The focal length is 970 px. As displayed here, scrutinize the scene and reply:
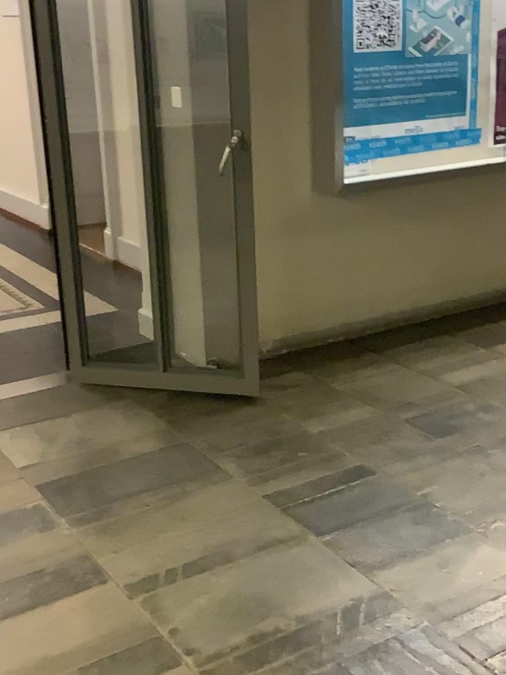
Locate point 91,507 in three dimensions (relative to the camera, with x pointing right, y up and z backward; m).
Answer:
(-0.51, -0.54, -3.12)

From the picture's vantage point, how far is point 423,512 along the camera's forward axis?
9.90 feet

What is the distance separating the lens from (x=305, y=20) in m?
4.08

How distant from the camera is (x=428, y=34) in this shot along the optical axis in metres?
4.43

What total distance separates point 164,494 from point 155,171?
1.64m

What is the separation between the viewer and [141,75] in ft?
13.5

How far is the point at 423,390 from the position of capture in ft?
13.1

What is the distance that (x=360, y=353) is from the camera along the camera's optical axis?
4.44 m

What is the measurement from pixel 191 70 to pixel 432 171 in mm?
1424

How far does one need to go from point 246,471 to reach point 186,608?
0.82 meters

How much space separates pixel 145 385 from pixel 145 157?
1005 millimetres

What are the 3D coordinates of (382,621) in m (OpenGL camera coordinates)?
(0.33, -0.72, -2.48)

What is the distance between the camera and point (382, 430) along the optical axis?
11.9 ft

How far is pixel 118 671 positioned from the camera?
2340mm

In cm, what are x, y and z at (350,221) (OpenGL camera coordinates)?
(46, 54, -451)

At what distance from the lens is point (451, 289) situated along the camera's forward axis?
4912mm
